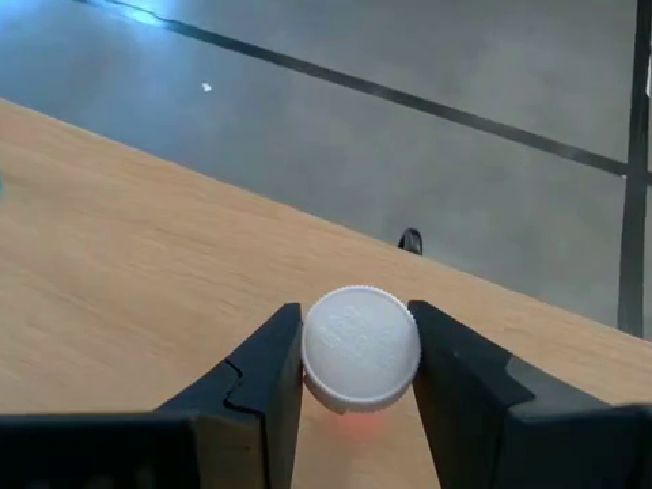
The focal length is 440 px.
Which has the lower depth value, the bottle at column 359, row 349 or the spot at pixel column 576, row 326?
the bottle at column 359, row 349
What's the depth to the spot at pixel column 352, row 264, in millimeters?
approximately 186 millimetres
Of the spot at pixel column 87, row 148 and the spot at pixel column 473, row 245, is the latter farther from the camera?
yep
